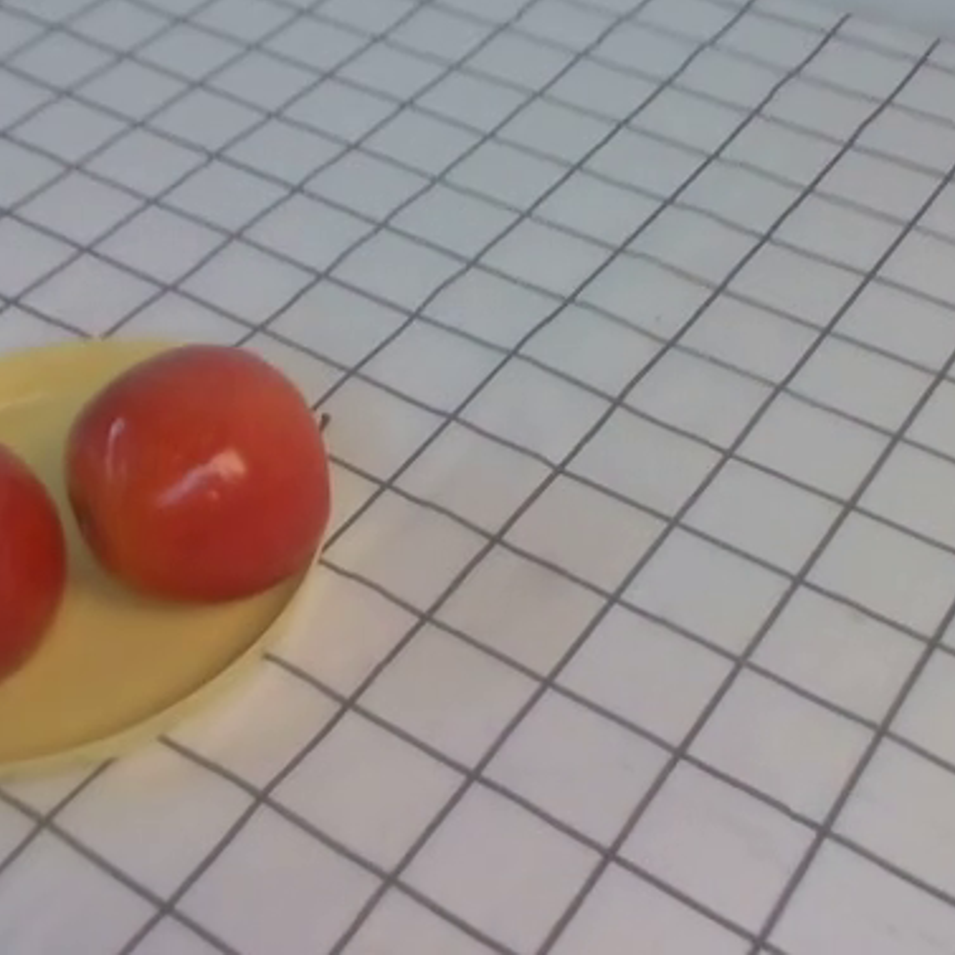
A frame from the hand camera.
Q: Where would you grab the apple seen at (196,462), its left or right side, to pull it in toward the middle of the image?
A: right
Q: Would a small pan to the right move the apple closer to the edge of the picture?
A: yes
